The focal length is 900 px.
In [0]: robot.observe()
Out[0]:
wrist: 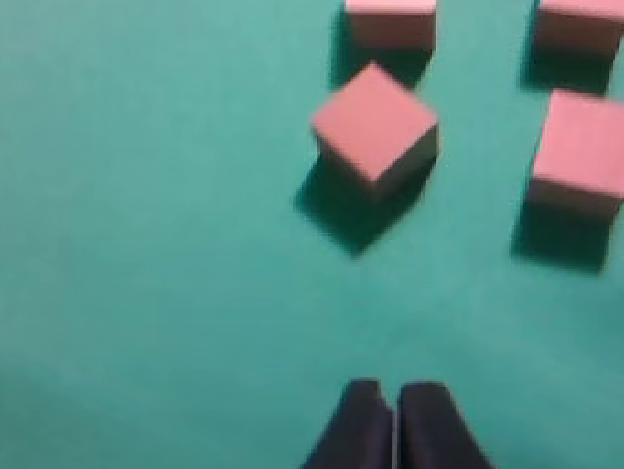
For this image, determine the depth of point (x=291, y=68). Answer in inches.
About 13 inches.
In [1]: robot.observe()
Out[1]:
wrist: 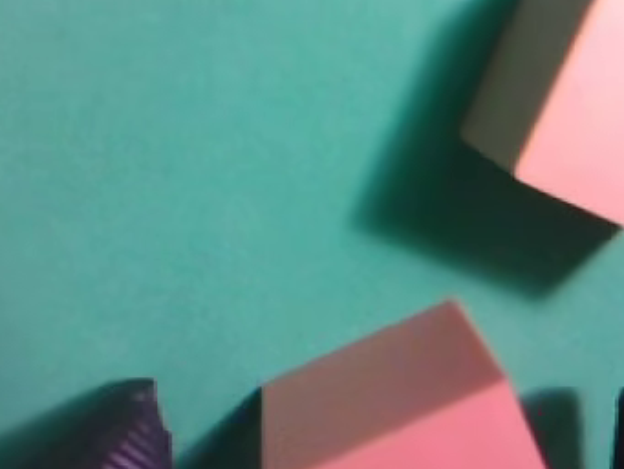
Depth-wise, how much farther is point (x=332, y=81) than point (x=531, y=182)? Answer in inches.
About 1 inch.
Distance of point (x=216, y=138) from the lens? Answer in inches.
About 5 inches.
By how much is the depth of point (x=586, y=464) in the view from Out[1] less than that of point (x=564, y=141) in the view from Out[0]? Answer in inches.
5 inches.
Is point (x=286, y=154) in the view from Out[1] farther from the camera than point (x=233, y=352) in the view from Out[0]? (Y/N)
N.
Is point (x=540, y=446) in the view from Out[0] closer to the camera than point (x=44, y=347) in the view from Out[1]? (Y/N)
N.
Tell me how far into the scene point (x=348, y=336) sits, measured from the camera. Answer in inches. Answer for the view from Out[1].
About 5 inches.
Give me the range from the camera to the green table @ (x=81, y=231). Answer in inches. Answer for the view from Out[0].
About 12 inches.
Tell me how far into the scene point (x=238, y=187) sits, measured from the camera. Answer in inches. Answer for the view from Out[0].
About 12 inches.
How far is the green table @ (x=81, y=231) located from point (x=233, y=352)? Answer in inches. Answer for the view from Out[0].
About 3 inches.
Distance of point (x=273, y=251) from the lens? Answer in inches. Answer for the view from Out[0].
About 12 inches.
